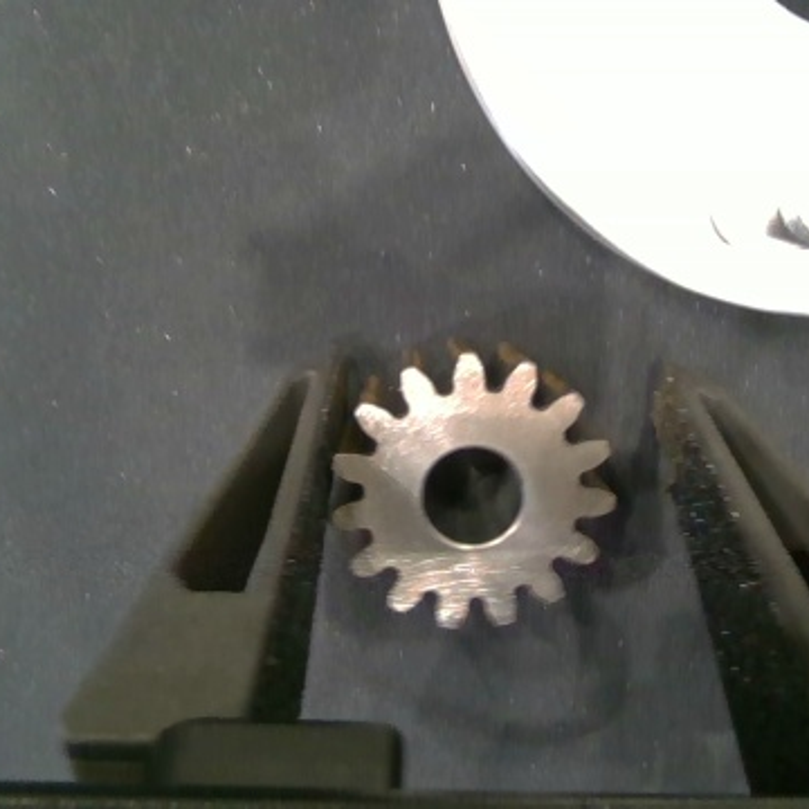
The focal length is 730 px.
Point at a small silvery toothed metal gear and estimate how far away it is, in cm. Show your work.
Location: (470, 508)
Endpoints: (474, 356), (474, 598)
Size in the image = 598 − 356 = 242 px
Real size ≈ 3.9 cm
Depth = focal length × real size / size in the image = 730 × 3.9 / 242 = 11.8 cm
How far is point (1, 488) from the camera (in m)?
0.128
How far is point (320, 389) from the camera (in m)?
0.113
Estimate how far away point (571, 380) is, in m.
0.129
